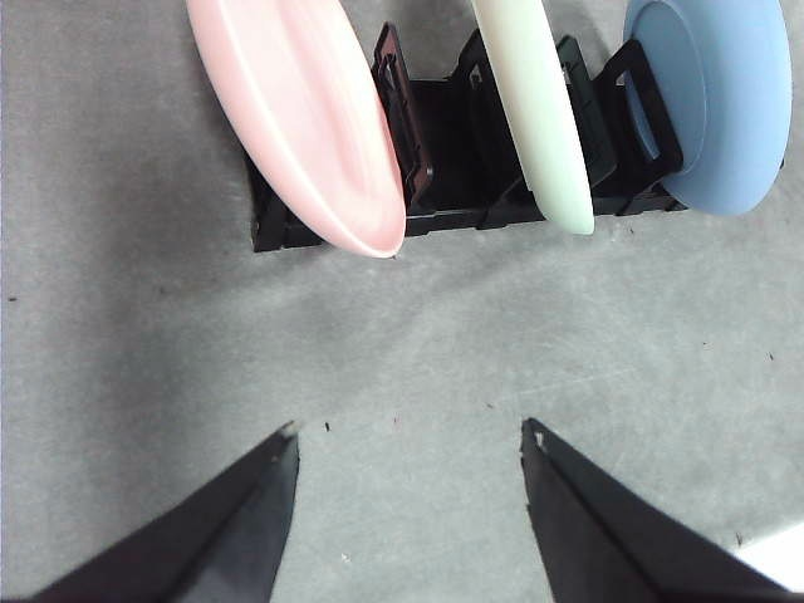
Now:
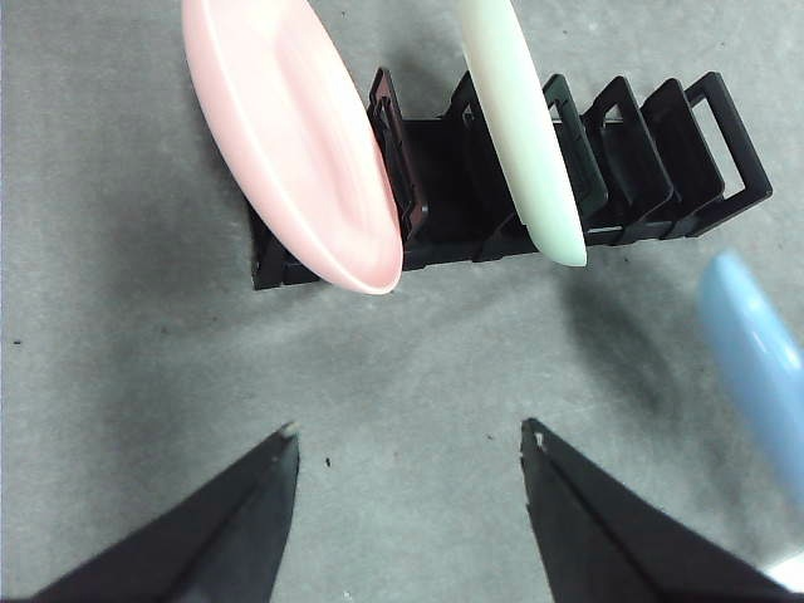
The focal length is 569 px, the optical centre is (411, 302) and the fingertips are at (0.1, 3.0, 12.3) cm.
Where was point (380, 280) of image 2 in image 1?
[383, 243]
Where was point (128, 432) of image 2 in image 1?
[126, 392]
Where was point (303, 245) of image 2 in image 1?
[305, 203]
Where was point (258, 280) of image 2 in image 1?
[257, 242]
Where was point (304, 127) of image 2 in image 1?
[306, 84]
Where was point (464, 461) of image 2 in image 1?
[463, 429]
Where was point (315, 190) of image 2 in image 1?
[317, 149]
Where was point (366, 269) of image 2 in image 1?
[369, 231]
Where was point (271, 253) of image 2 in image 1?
[272, 214]
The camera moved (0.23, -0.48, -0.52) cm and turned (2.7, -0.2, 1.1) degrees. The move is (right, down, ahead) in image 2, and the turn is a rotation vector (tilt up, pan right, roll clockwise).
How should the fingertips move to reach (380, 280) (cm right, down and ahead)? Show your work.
In image 1: (383, 243)
Lens distortion: small
Without the rotation = (383, 243) rotated by (-2.7, 0.2, -1.1) degrees = (384, 271)
Parallax in y = 271 − 280 = -9 px, too small to triangulate
Estimated depth ≈ 31.8 cm
Right of the camera = (x − centre x) × depth ÷ focal length = (380 − 411) × 31.8 ÷ 569 = -1.7 cm
Down from the camera = (y − centre y) × depth ÷ focal length = (280 − 302) × 31.8 ÷ 569 = -1.2 cm
From the fingertips = (right, down, depth) − fingertips = (-1.7, -1.2, 31.8) − (0.1, 3.0, 12.3) = (-1.8, -4.2, 19.5) cm
Would the fingertips close on that exact spot? no
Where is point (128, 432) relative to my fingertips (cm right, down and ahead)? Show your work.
In image 1: (126, 392)
Lens distortion: small
Without the rotation = (126, 392) rotated by (-2.7, 0.2, -1.1) degrees = (128, 425)
Parallax in y = 425 − 432 = -7 px, too small to triangulate
Estimated depth ≈ 31.1 cm
Right of the camera ≈ -15.3 cm
Down from the camera ≈ 7.1 cm
From the fingertips = (right, down, depth) − fingertips = (-15.3, 7.1, 31.1) − (0.1, 3.0, 12.3) = (-15.4, 4.1, 18.8) cm
Would the fingertips close on that exact spot? no
